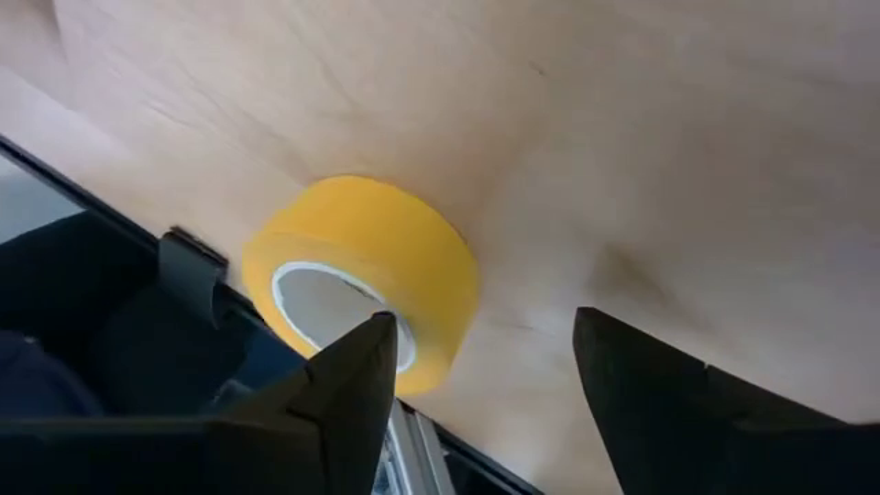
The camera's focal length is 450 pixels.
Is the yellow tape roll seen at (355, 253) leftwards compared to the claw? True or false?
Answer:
true
